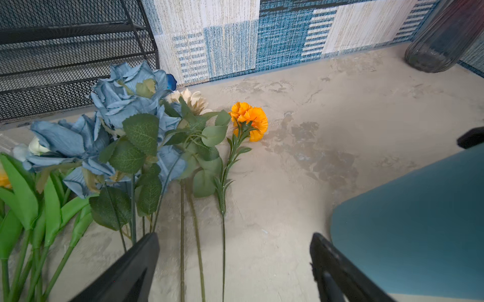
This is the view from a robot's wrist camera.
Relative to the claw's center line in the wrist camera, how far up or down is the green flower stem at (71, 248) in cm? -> down 13.2cm
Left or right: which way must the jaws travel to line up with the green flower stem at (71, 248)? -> left
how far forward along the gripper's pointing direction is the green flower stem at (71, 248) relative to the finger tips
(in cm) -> 8.8cm
